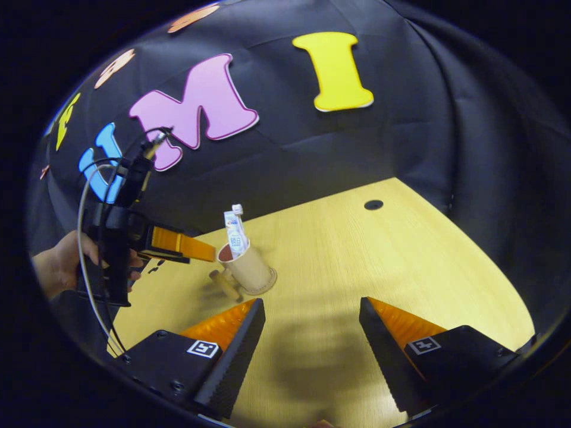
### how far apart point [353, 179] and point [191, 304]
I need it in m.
0.642 m

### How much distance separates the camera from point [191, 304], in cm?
39.7 cm

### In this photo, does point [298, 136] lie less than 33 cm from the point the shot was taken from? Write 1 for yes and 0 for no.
0

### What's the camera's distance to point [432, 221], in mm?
339 mm

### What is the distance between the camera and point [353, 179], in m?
0.591 m

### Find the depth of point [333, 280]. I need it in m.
0.325 m

